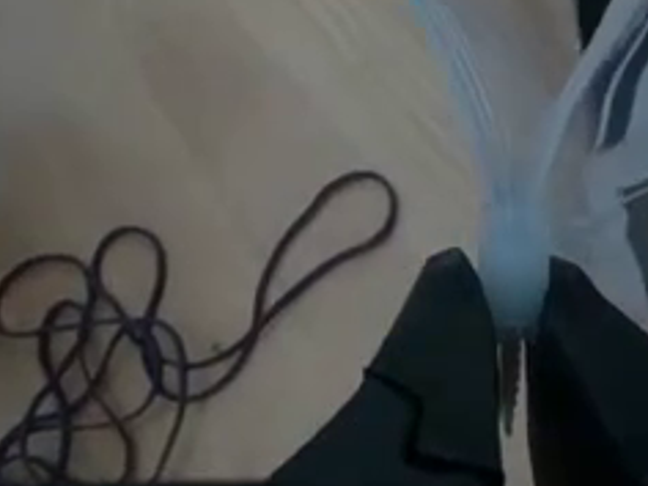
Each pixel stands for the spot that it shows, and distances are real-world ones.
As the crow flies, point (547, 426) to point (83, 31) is 313 mm.
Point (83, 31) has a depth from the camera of 353 mm.
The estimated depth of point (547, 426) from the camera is 80 mm.
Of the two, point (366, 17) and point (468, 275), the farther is point (366, 17).
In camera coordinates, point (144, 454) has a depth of 298 mm.
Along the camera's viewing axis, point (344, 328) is 281 mm out.
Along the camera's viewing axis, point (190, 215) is 314 mm out.
